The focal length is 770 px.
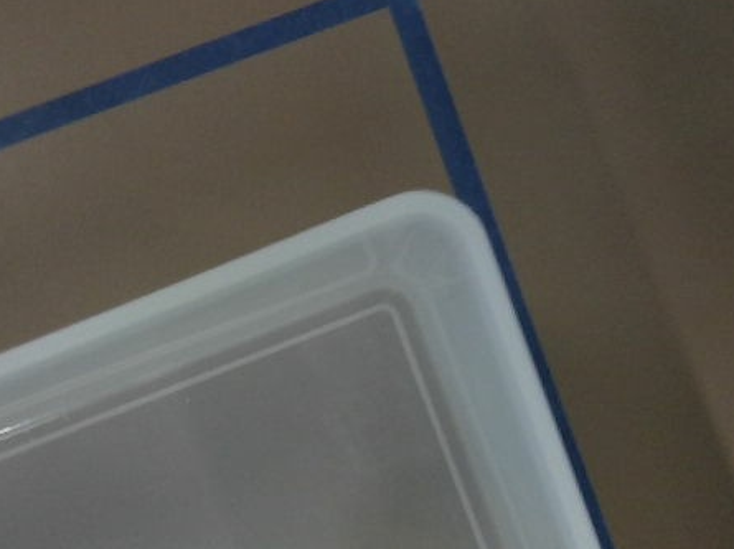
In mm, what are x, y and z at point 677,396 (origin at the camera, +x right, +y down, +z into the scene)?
(103, 41, 257)

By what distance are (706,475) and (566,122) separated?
4.97 inches

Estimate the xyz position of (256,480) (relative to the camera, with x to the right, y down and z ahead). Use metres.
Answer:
(-0.037, 0.068, 0.251)

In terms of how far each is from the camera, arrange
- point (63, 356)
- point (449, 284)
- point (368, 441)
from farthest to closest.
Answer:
point (368, 441)
point (449, 284)
point (63, 356)

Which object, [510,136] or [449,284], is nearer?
[449,284]

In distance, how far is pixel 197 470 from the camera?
0.824ft

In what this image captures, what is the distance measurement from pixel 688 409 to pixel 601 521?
4.7cm

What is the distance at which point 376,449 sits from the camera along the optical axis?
0.252m

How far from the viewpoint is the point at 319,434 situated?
0.828ft

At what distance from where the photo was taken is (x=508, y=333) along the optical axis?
0.509 feet

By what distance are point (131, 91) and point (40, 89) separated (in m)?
0.031

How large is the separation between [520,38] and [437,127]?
0.041 m

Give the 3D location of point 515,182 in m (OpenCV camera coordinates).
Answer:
(0.050, -0.031, 0.262)

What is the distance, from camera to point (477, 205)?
0.261m

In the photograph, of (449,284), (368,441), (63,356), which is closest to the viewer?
(63,356)

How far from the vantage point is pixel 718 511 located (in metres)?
0.255

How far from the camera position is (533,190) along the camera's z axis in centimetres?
26.2

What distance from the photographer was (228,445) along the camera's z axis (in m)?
0.252

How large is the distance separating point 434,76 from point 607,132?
61 millimetres

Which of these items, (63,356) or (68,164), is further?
(68,164)

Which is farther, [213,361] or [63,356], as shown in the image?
[213,361]

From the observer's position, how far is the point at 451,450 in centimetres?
25.2

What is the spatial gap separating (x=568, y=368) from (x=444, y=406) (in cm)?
4.4
